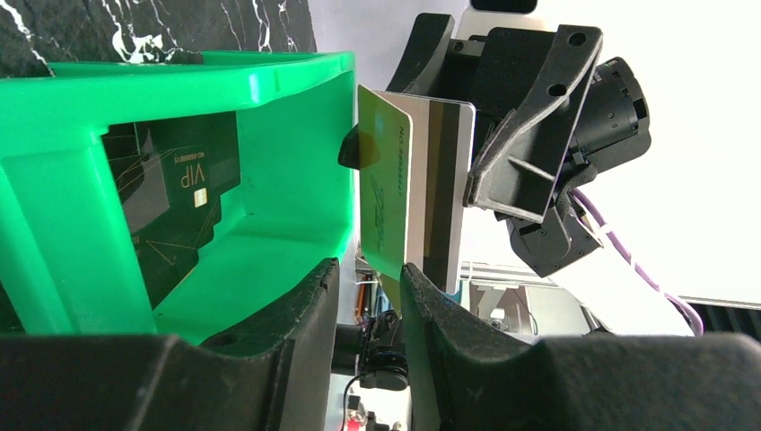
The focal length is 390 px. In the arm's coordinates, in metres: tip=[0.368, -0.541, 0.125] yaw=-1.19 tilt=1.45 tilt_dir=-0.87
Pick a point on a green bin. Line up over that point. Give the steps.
Green bin: pixel (80, 145)
Where the gripper would land: (135, 246)
Error right in the image ~ -0.041 m
Error up in the image ~ 0.062 m
Image right, in the arm's axes = (cos(yaw), sin(yaw)) = (cos(-1.19), sin(-1.19)) = (0.372, -0.928)
Image up, in the arm's axes = (-sin(yaw), cos(yaw)) = (0.928, 0.372)
Move = error right * image right + error up * image up = -0.041 * (0.372, -0.928) + 0.062 * (0.928, 0.372) = (0.042, 0.061) m
Target = tip + move = (0.368, -0.541) + (0.042, 0.061) = (0.410, -0.480) m
Length of the move = sqrt(0.042**2 + 0.061**2) = 0.074 m
Lined up before moving (within 0.02 m)? 0.074 >= 0.02, so no
